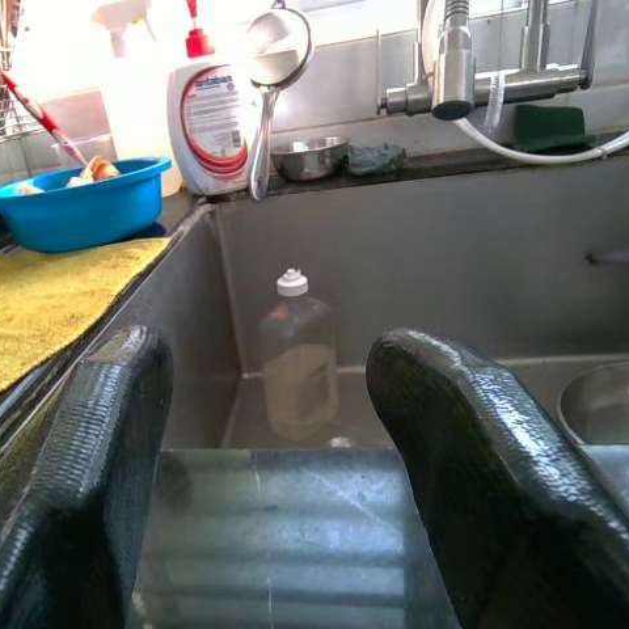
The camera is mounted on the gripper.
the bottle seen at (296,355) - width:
2.9 inches
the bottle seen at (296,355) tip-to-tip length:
6.6 inches
